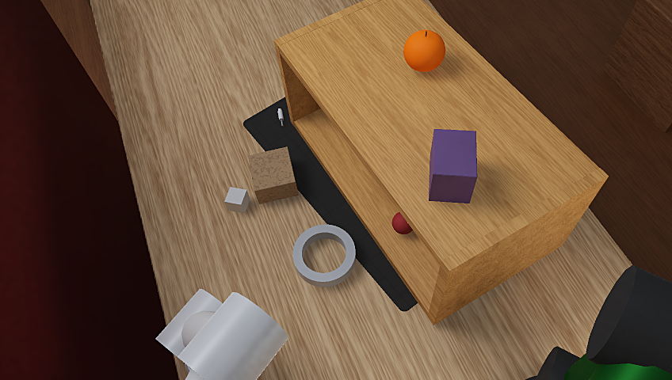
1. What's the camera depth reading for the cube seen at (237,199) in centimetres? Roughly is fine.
about 98 cm
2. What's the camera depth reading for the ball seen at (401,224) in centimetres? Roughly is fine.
about 90 cm
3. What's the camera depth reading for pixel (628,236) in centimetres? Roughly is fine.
about 172 cm
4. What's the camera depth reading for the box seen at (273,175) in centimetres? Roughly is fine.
about 98 cm
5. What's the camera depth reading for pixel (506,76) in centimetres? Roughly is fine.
about 211 cm
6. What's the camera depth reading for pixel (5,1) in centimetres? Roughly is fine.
about 107 cm
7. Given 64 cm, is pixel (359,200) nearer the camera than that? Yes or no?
no
